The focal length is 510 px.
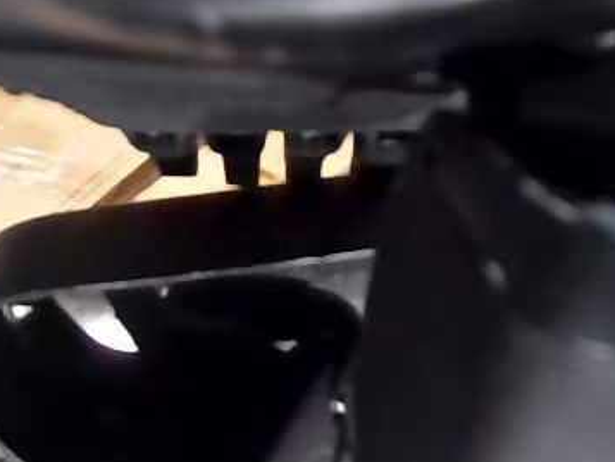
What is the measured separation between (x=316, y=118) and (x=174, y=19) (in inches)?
1.16

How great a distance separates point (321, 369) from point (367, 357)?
0.313 feet

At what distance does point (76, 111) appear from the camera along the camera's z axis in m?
0.07

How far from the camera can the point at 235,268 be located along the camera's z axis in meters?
0.11

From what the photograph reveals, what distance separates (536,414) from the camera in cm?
4.6

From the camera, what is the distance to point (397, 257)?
0.06 metres

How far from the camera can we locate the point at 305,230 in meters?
0.11

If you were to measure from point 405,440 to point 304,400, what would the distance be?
0.11 meters

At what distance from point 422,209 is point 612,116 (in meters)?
0.02

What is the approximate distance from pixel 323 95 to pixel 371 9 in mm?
15

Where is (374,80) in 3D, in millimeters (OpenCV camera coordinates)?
(7, -17, 58)

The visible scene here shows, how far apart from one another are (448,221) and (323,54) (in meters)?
0.02

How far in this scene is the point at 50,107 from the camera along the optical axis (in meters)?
0.32

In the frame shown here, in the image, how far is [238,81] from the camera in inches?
2.27

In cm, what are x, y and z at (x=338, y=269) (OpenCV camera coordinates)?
(0.9, 1.2, 15.5)

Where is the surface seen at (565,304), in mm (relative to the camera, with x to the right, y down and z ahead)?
(21, 6, 43)

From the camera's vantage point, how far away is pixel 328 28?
0.05m

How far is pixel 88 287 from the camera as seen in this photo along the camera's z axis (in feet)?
0.38
